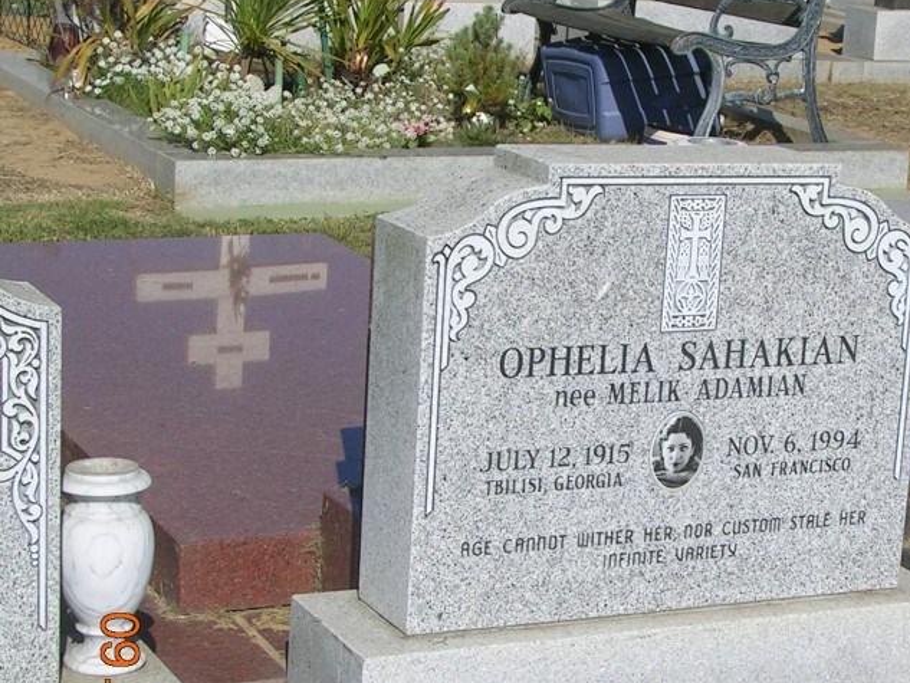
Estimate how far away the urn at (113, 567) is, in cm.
337.6
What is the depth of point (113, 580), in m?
3.31
